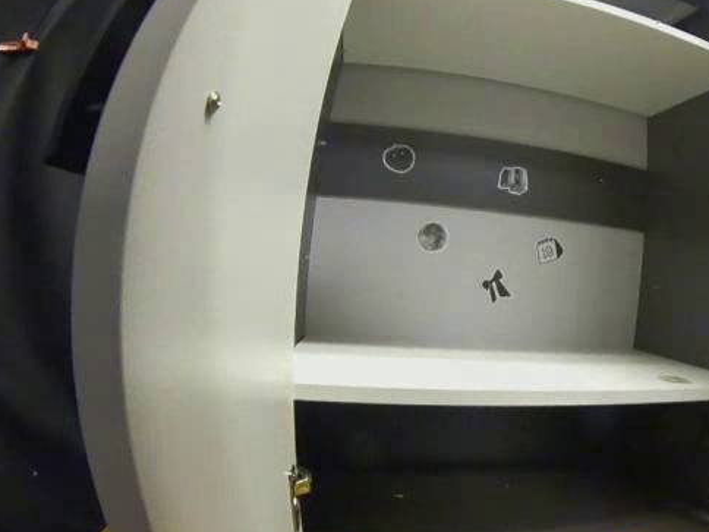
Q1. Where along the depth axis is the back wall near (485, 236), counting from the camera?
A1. about 0.635 metres

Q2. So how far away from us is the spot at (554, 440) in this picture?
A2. about 0.598 metres

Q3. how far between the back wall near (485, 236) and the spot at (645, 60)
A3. about 0.359 metres

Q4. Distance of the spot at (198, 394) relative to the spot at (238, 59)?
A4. about 0.136 metres

